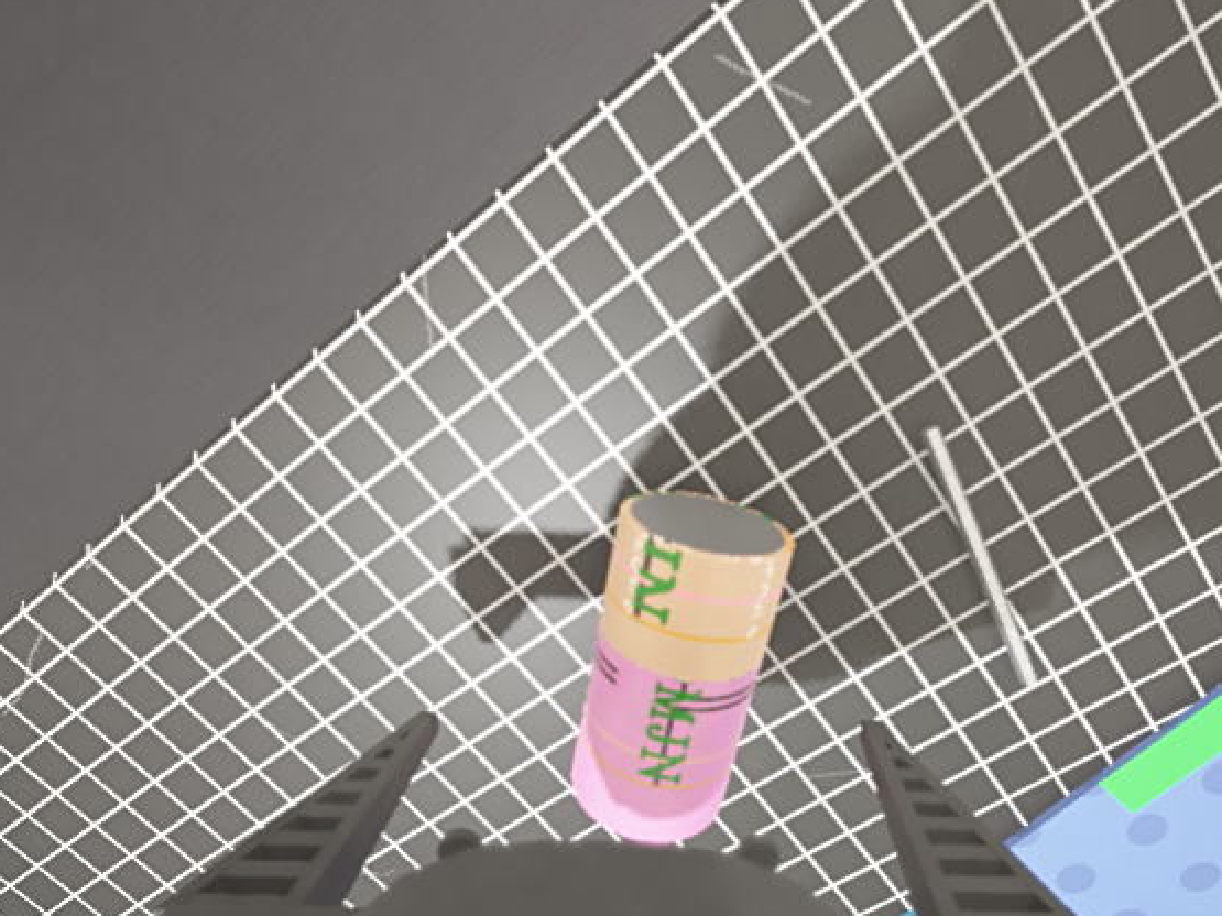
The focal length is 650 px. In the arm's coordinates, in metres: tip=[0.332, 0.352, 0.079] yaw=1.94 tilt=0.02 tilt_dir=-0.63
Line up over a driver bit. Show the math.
Driver bit: at (978, 553)
Going straight down, the gripper lands at: (657, 670)
Offset right in the image ≈ 0.068 m
Offset up in the image ≈ 0.031 m
Image right, in the arm's axes = (cos(yaw), sin(yaw)) = (cos(1.94), sin(1.94)) = (-0.361, 0.933)
Image up, in the arm's axes = (-sin(yaw), cos(yaw)) = (-0.933, -0.361)
Move = offset right · image right + offset up · image up = 0.068 · (-0.361, 0.933) + 0.031 · (-0.933, -0.361) = (-0.053, 0.052) m
New position = tip + move = (0.332, 0.352) + (-0.053, 0.052) = (0.279, 0.404) m
Length of the move = √((-0.053)² + 0.052²) = 0.074 m
Lined up before the move (within 0.02 m)? 0.074 ≥ 0.02, so no
